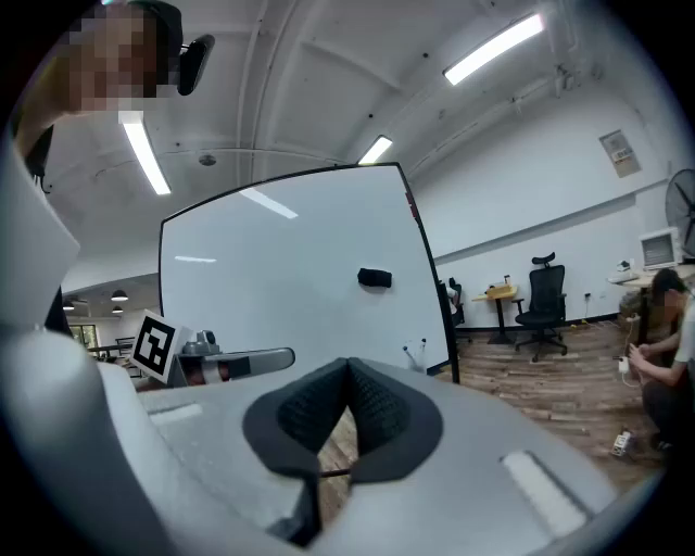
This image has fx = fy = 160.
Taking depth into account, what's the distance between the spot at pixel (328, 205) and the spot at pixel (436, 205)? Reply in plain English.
2952 millimetres or so.
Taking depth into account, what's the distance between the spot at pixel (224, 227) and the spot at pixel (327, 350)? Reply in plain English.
607 millimetres or so.
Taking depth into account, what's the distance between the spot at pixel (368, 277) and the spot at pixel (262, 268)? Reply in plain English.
371 millimetres or so.
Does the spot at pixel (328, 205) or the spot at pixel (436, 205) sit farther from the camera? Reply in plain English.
The more distant is the spot at pixel (436, 205).
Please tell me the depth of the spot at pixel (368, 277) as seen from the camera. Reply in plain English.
Around 533 millimetres.
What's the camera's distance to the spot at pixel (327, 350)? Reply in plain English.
525 millimetres.
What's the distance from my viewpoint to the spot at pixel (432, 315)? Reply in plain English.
Close to 580 millimetres.
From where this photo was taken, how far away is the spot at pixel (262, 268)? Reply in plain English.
The depth is 537 millimetres.
